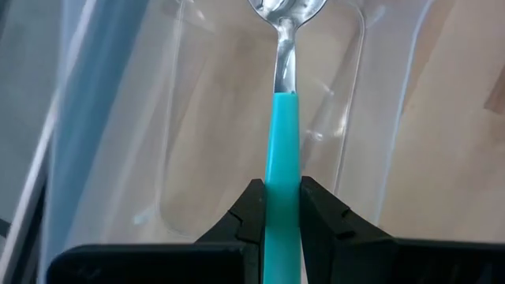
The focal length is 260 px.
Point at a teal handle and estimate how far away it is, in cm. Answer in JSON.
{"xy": [281, 264], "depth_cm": 9.1}
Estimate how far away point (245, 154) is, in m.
0.17
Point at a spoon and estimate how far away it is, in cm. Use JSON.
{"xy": [282, 224], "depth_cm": 9.3}
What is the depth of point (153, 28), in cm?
17.0
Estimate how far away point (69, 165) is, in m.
0.18
